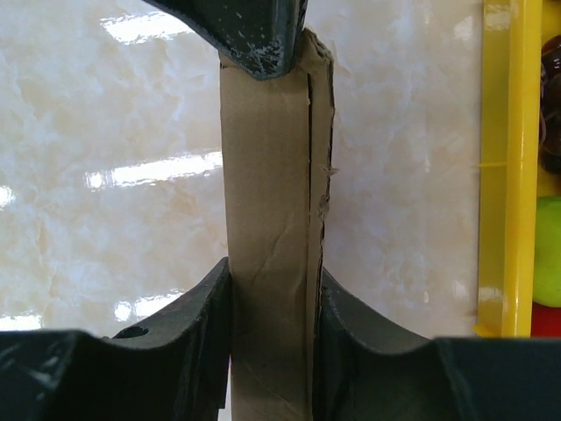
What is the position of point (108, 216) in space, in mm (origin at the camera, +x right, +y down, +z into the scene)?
(-131, 2, 260)

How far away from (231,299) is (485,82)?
0.818 ft

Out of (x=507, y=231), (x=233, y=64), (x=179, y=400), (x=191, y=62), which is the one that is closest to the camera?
(x=179, y=400)

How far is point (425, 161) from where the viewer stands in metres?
0.260

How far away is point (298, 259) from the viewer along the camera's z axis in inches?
4.65

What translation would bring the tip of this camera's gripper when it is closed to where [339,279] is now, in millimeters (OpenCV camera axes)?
(50, 31, 119)

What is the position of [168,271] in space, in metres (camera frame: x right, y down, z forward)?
(-0.086, 0.045, 0.265)

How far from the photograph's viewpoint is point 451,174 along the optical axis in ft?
0.858

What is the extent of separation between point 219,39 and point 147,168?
0.192m

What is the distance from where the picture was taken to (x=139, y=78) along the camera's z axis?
0.820ft

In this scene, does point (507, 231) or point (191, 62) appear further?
point (191, 62)

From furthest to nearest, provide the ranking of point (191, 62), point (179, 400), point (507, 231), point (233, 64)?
point (191, 62) → point (507, 231) → point (233, 64) → point (179, 400)

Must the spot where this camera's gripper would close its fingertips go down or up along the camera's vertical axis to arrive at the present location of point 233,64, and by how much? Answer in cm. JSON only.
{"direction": "up", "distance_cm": 6.8}

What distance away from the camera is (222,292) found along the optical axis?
102 millimetres

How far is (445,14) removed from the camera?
249 mm

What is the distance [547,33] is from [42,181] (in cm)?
38.7

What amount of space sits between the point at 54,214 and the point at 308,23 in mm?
237

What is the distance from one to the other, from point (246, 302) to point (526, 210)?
0.586 ft

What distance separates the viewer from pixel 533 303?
24.1 cm

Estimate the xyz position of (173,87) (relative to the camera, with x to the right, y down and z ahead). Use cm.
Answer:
(-7.9, -9.3, 25.1)

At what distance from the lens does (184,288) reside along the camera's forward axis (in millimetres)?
267

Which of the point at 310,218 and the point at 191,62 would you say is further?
the point at 191,62

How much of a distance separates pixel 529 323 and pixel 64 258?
326 mm

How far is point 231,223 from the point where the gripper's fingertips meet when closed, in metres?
0.036

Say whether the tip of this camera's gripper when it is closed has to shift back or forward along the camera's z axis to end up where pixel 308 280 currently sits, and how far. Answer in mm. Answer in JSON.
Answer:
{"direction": "back", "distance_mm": 35}

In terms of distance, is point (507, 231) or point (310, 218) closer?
point (310, 218)

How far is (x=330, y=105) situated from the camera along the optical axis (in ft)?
0.355
